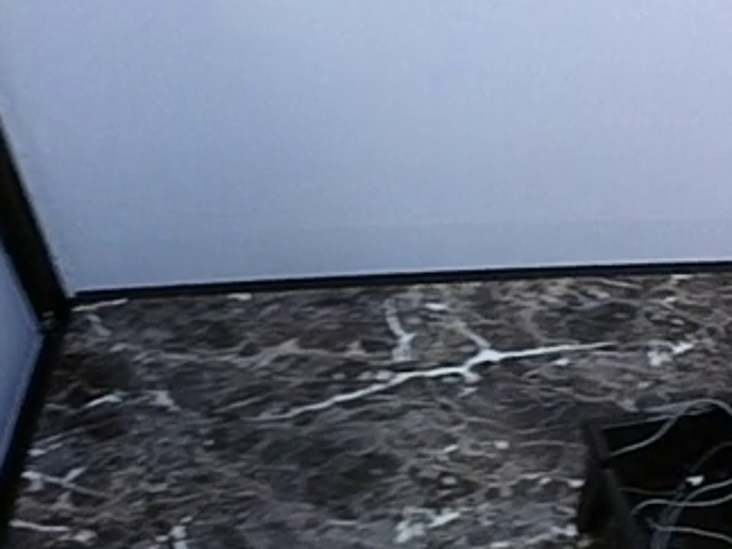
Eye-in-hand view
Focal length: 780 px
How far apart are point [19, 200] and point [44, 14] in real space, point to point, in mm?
approx. 172 mm
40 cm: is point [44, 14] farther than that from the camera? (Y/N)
Y
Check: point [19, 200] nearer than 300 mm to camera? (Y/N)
N
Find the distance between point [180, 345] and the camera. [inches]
approx. 24.5 in
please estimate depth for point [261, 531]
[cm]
approx. 49.1 cm
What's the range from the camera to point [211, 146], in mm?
approx. 610 mm
